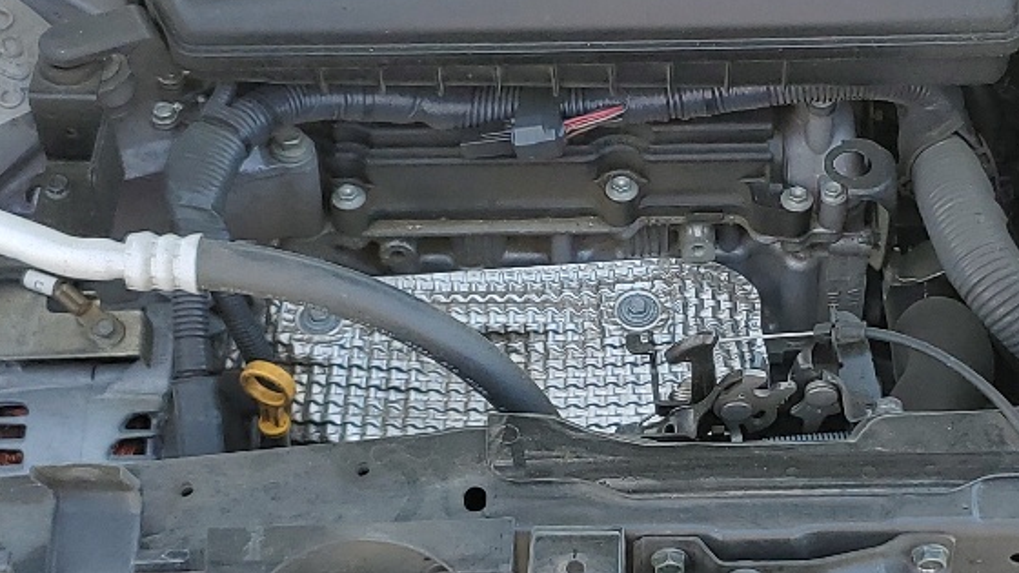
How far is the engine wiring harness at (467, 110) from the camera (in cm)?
106.4
